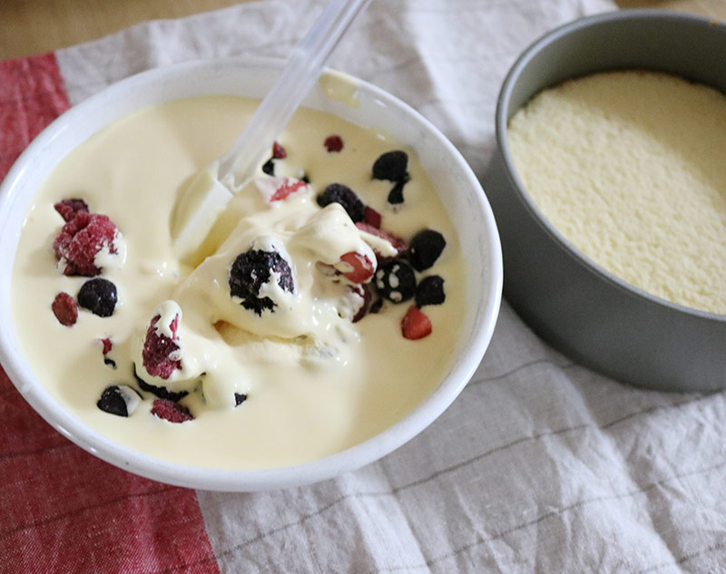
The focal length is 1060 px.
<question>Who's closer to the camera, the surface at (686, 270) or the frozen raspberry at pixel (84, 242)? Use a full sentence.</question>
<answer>Looking at the surface at (686, 270) and the frozen raspberry at pixel (84, 242), what sits nearer the lens is the frozen raspberry at pixel (84, 242).</answer>
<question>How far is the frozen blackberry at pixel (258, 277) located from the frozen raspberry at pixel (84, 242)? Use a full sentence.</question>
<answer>The distance of the frozen blackberry at pixel (258, 277) from the frozen raspberry at pixel (84, 242) is about 0.063m.</answer>
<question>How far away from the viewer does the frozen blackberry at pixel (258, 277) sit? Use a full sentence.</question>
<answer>The frozen blackberry at pixel (258, 277) sits 0.344m from the camera.</answer>
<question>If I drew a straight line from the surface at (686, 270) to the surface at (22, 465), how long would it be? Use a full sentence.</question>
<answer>The 3D distance between the surface at (686, 270) and the surface at (22, 465) comes to 0.263m.</answer>
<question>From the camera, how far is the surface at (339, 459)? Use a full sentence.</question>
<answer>From the viewpoint of this photo, the surface at (339, 459) is 0.329m away.</answer>
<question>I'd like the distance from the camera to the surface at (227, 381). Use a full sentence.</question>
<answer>The range from the camera to the surface at (227, 381) is 0.341m.</answer>
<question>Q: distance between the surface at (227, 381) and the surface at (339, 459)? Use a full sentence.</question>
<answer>Going straight from the surface at (227, 381) to the surface at (339, 459) covers 0.045m.</answer>
